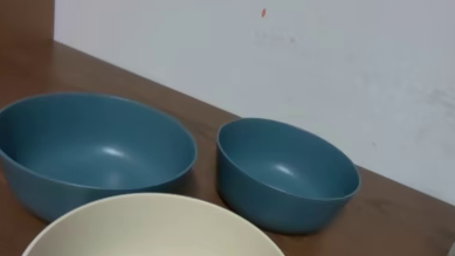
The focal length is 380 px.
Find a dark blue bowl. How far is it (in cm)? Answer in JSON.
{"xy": [90, 147], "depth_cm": 40.2}
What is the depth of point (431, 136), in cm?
56.2
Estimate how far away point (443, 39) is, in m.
0.50
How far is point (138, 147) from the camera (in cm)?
41.1
